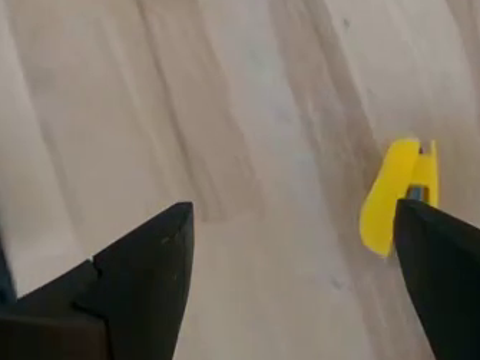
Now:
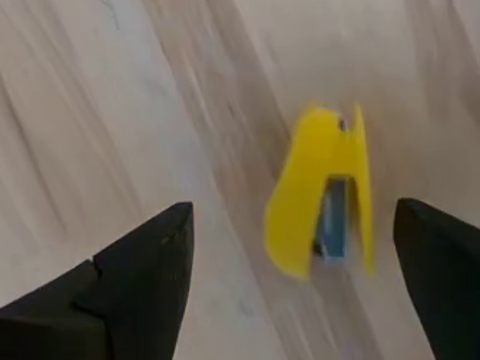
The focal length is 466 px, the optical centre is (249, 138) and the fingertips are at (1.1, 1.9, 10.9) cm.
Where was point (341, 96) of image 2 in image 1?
[421, 131]
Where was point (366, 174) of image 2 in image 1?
[436, 185]
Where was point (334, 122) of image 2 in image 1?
[415, 147]
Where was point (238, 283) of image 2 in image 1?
[331, 263]
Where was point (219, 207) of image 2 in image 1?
[322, 206]
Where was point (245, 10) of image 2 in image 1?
[353, 66]
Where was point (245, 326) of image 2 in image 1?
[335, 297]
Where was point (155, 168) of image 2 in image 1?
[277, 175]
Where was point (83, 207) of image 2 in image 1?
[220, 197]
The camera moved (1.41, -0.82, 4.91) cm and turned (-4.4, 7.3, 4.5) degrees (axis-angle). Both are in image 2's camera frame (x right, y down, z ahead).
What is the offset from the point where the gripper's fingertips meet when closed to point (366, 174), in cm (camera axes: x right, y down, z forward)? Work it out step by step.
In image 1: (436, 185)
Lens distortion: small
With the camera's turn undone = (436, 185) rotated by (4.4, -7.3, -4.5) degrees = (371, 136)
Parallax in y = 136 - 174 = -38 px
Pixels from centre = 136 - 138 = -2 px
Depth = (focal length × move down - pixels from centre × move ahead) / parallax = (466 × (-0.82) - (-2) × 4.91) / (-38) = (-382.12 - (-9.82)) / (-38) = -372.3 / (-38) = 9.8 cm
Right of the camera = (x - centre x) × depth / focal length = (366 - 249) × 9.8 / 466 = 2.5 cm
Down from the camera = (y - centre y) × depth / focal length = (174 - 138) × 9.8 / 466 = 0.8 cm
Offset = (right, down, depth) - fingertips = (2.5, 0.8, 9.8) - (1.1, 1.9, 10.9) = (1.4, -1.1, -1.1) cm
Is that point where the fingertips would close? maybe
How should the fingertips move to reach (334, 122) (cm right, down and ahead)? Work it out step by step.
In image 1: (415, 147)
Lens distortion: small
With the camera's turn undone = (415, 147) rotated by (4.4, -7.3, -4.5) degrees = (350, 101)
Parallax in y = 101 - 122 = -21 px
Pixels from centre = 101 - 138 = -37 px
Depth = (focal length × move down - pixels from centre × move ahead) / parallax = (466 × (-0.82) - (-37) × 4.91) / (-21) = (-382.12 - (-181.67)) / (-21) = -200.45 / (-21) = 9.5 cm
Right of the camera = (x - centre x) × depth / focal length = (334 - 249) × 9.5 / 466 = 1.7 cm
Down from the camera = (y - centre y) × depth / focal length = (122 - 138) × 9.5 / 466 = -0.3 cm
Offset = (right, down, depth) - fingertips = (1.7, -0.3, 9.5) - (1.1, 1.9, 10.9) = (0.6, -2.2, -1.4) cm
Is that point where the fingertips would close? no
